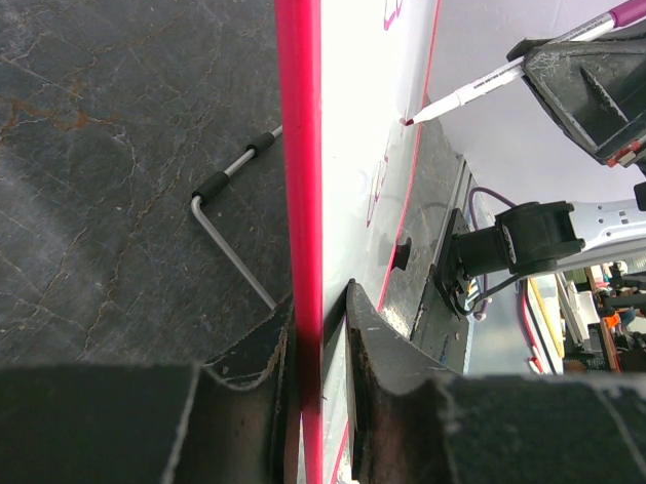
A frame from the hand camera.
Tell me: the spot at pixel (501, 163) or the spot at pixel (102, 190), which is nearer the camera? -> the spot at pixel (102, 190)
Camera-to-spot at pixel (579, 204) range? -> 48.6 centimeters
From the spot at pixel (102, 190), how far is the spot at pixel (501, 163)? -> 76.3 centimeters
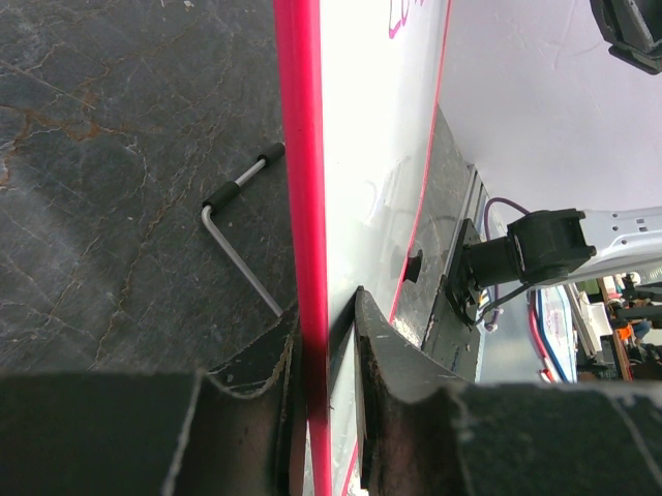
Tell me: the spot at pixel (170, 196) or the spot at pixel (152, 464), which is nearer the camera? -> the spot at pixel (152, 464)
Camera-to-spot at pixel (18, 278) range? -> 15.4 centimeters
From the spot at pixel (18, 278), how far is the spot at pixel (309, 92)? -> 15.1 centimeters
